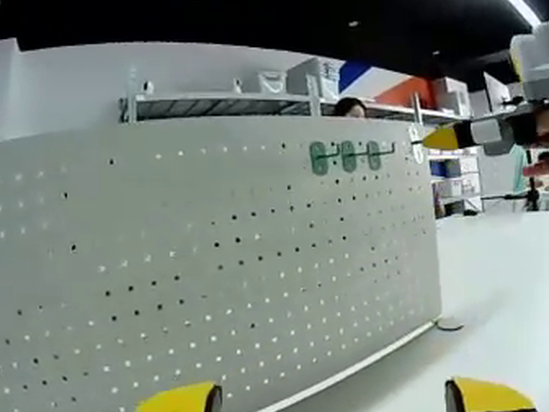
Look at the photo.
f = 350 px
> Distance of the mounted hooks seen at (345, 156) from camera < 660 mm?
Yes.
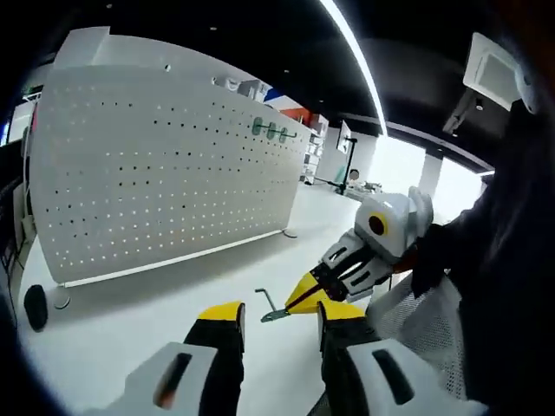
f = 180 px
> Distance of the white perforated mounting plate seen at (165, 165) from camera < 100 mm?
No.
